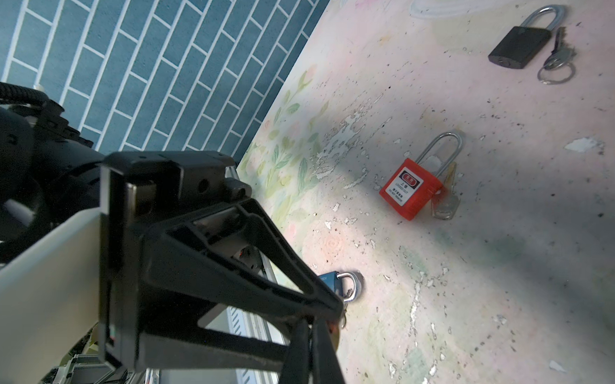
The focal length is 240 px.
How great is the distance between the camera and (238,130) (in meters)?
0.693

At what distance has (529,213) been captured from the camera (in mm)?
172

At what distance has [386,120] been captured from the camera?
308 millimetres

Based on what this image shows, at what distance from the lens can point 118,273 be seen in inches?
3.76

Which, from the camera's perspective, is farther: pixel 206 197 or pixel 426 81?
pixel 426 81

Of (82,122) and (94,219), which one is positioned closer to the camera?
(94,219)

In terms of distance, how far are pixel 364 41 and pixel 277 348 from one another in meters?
0.443

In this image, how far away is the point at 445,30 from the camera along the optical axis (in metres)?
0.287

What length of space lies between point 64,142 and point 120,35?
1.609 ft

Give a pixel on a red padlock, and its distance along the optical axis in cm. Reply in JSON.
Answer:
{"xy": [411, 188], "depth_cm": 22.6}

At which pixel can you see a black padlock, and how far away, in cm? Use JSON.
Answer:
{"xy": [518, 48], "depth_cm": 20.8}

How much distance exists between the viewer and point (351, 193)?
31.0 cm

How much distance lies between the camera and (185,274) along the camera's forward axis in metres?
0.088

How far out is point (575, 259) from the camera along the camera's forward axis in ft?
0.485

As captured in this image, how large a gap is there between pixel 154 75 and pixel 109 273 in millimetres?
604

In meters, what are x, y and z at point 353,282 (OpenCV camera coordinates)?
(0.050, 0.091, 0.250)

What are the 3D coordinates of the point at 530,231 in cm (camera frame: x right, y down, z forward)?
(16.0, 2.6, 16.9)

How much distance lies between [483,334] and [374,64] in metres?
0.343

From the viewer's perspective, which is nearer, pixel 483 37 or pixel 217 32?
pixel 483 37
